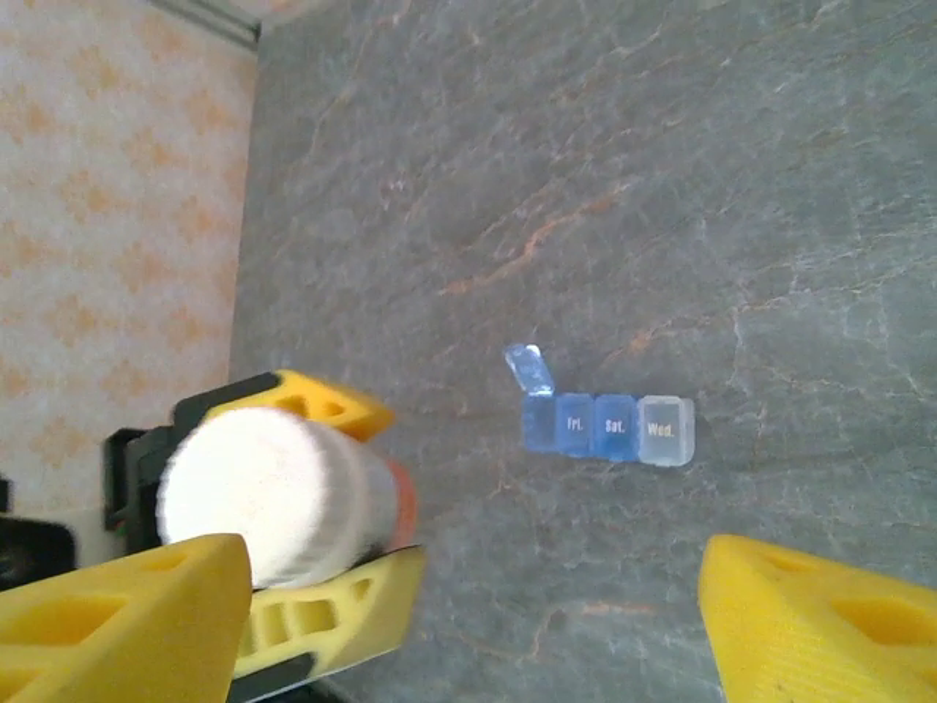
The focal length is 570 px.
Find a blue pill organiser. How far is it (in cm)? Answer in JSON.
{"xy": [612, 425], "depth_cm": 35.3}
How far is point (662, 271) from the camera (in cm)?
36.1
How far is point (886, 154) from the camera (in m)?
0.288
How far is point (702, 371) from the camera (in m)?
0.342
